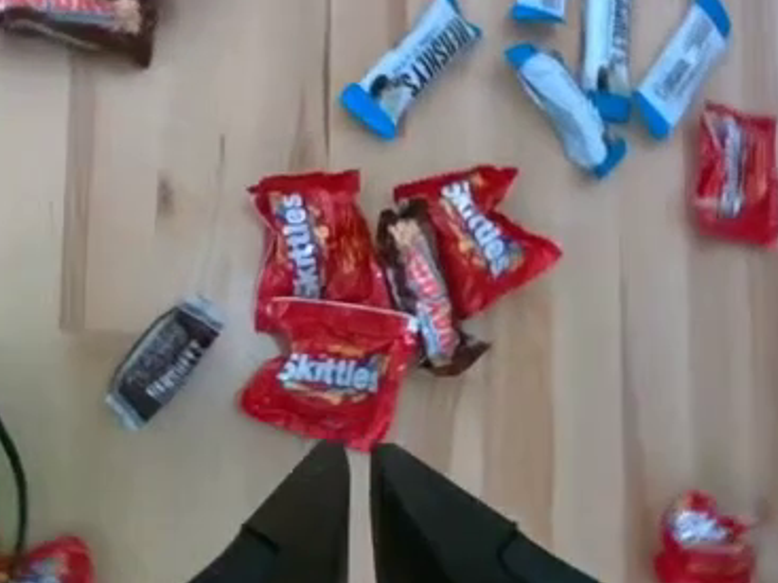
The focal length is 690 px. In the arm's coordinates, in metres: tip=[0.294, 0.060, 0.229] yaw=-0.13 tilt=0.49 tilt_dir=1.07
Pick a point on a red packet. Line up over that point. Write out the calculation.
Red packet: pixel (28, 581)
Spot straight below the gripper: (230, 440)
Offset right in the picture: about -0.091 m
Offset up in the picture: about -0.063 m
Picture right, in the arm's axes = (cos(yaw), sin(yaw)) = (cos(-0.13), sin(-0.13)) = (0.992, -0.130)
Picture up, in the arm's axes = (-sin(yaw), cos(yaw)) = (0.130, 0.992)
Move = offset right * picture right + offset up * picture up = -0.091 * (0.992, -0.130) + (-0.063) * (0.130, 0.992) = (-0.098, -0.051) m
Goal = tip + move = (0.294, 0.060) + (-0.098, -0.051) = (0.196, 0.009) m
Length of the move = sqrt((-0.098)^2 + (-0.051)^2) = 0.110 m
Lined up before moving (within 0.02 m)? 0.110 >= 0.02, so no
